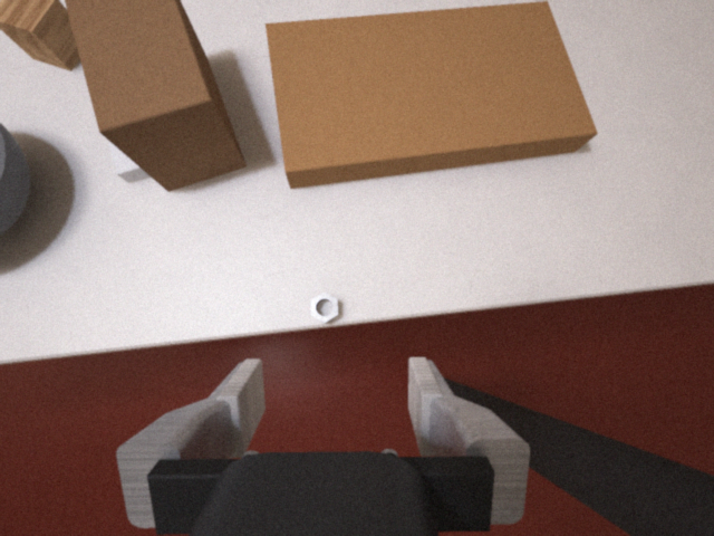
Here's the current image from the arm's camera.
What depth would a depth sensor at the camera report for the box at [154, 89], in cm? A rough figure will do. Spell it out. Answer: nineteen centimetres
Estimate the camera's range to the nut at [318, 300]. Use cm. A rough figure will do. Spell it out. Answer: twenty-three centimetres
How far off is the cube at [40, 30] from whoever took this picture, in cm? A rough figure will do. Spell it out. Answer: twenty-four centimetres
How far is the box at [154, 89] located from the nut at [318, 300], in cm? A rough figure will do. Spell it out. Answer: sixteen centimetres
I need to know: is point [339, 344] nearer the camera than point [450, 269] is? Reply YES or NO. Answer: NO
Figure out the depth difference between point [613, 314] and the closer point [569, 239]
Use cm. A rough figure will do. Spell it out. Answer: ninety-six centimetres
Check: point [370, 216] nearer than 20 centimetres to camera? Reply YES or NO. Answer: NO
